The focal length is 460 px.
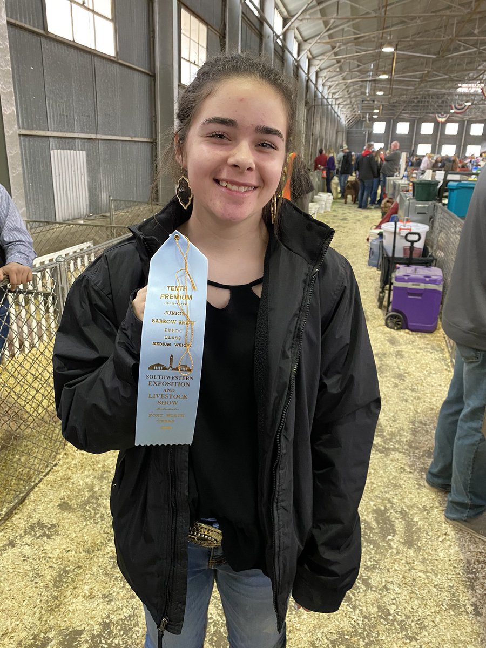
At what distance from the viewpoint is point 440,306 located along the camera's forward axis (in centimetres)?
517

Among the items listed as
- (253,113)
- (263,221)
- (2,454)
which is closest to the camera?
(253,113)

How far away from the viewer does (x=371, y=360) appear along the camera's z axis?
1.08m

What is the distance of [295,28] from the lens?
15281 mm

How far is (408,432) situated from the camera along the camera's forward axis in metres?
3.15

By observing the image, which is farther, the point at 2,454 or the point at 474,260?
the point at 2,454

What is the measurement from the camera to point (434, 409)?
3432 millimetres

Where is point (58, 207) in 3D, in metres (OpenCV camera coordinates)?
(-2.41, -1.53, 6.05)

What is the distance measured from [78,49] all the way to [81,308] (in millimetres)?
6359

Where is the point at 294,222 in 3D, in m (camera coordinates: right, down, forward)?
(0.12, -0.23, 1.06)

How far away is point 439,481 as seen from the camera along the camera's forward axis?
2.58 meters

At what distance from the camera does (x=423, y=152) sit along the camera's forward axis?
40688mm

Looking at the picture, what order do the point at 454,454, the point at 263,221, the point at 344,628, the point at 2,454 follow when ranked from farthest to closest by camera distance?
the point at 2,454
the point at 454,454
the point at 344,628
the point at 263,221

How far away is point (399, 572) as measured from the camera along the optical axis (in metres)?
2.09

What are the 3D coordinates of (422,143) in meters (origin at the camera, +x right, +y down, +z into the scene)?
(15.68, -15.83, 40.62)

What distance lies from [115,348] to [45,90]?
19.2 ft

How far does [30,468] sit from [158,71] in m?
7.36

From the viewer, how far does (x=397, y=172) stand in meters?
15.5

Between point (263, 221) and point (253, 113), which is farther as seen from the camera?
point (263, 221)

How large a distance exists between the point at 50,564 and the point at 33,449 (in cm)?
94

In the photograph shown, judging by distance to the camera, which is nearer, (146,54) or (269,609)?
(269,609)

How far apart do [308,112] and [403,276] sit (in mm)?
16545

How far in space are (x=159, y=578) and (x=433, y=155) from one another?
22.3 metres
